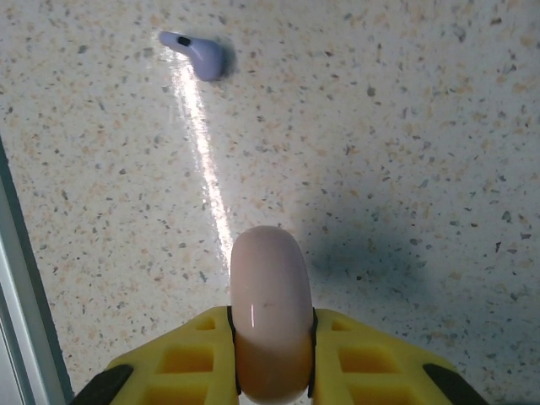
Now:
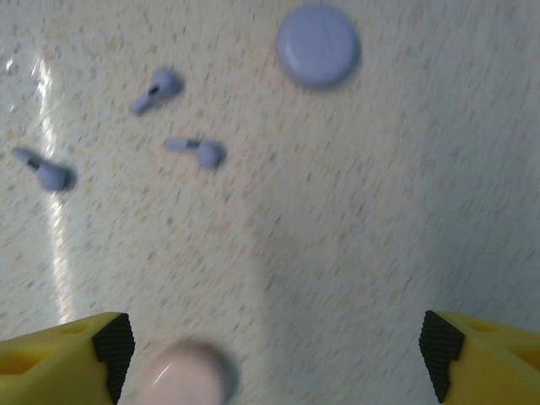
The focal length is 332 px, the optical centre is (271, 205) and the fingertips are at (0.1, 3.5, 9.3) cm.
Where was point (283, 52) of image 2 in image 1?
out of view
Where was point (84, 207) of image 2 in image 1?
[251, 95]
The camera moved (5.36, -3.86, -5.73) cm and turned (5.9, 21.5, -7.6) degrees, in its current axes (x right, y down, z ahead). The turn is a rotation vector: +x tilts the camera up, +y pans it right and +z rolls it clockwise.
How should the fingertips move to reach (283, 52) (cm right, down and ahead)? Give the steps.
In image 1: out of view, so can't triangulate
Estimated depth ≈ 19.3 cm
Right of the camera = (x - centre x) * depth / focal length = (283 - 271) * 19.3 / 332 = 0.7 cm
Down from the camera = (y - centre y) * depth / focal length = (52 - 205) * 19.3 / 332 = -8.9 cm
Offset = (right, down, depth) - fingertips = (0.7, -8.9, 19.3) - (0.1, 3.5, 9.3) = (0.6, -12.4, 10.0) cm
Between the fingers? no
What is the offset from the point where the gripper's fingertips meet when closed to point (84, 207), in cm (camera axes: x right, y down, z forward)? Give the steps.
In image 1: (251, 95)
Lens distortion: small
Corrected for the turn = (251, 95) rotated by (-5.9, -21.5, 7.6) degrees = (134, 114)
Disparity in y = 114 - 207 = -93 px
Pixels from centre = 114 - 205 = -91 px
Depth = (focal length * move down - pixels from centre * move ahead) / disparity = (332 * (-3.86) - (-91) * (-5.73)) / (-93) = (-1281.52 - 521.43) / (-93) = -1802.95 / (-93) = 19.4 cm
Right of the camera = (x - centre x) * depth / focal length = (84 - 271) * 19.4 / 332 = -10.9 cm
Down from the camera = (y - centre y) * depth / focal length = (207 - 205) * 19.4 / 332 = 0.1 cm
Offset = (right, down, depth) - fingertips = (-10.9, 0.1, 19.4) - (0.1, 3.5, 9.3) = (-11.0, -3.4, 10.1) cm
Between the fingers? no
